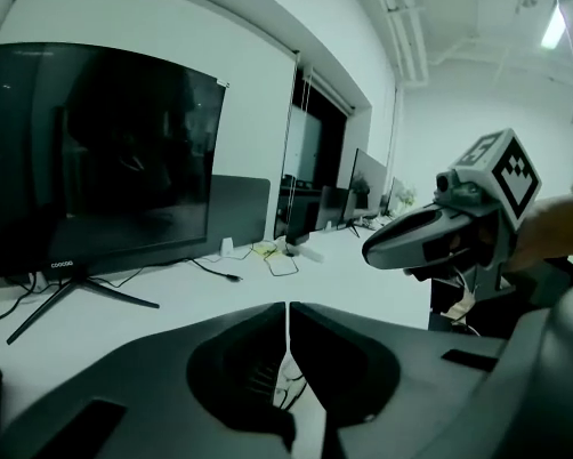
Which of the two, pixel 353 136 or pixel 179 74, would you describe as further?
pixel 353 136

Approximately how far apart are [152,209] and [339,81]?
4.611 feet

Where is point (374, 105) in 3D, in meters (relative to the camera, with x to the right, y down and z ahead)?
(0.866, -1.199, 1.337)

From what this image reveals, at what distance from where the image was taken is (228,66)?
0.52m

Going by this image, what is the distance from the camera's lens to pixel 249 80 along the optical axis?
608mm

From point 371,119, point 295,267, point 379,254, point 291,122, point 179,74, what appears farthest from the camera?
point 371,119

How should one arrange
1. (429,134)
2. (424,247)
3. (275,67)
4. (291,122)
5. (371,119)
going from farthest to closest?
(429,134)
(371,119)
(291,122)
(275,67)
(424,247)

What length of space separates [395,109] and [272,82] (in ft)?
7.69

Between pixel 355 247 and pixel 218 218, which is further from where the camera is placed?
pixel 355 247

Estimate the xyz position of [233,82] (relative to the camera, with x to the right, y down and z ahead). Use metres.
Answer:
(-0.223, -0.611, 0.564)

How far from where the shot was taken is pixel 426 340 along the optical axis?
0.05 m

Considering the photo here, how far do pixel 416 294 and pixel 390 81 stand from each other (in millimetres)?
2690

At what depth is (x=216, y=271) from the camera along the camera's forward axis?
463 mm

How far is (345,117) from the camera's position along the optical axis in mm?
1403

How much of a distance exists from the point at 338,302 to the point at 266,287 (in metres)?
0.19

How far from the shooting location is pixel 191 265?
0.46 meters

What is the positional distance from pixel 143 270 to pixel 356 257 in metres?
0.74

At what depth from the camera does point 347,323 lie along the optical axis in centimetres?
7.4

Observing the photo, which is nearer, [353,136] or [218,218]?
[218,218]

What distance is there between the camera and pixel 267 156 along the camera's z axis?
839mm

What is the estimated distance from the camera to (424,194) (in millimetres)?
2175

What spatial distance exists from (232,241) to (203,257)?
0.11 m

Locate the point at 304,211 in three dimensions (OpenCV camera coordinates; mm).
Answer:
(147, -147, 1414)
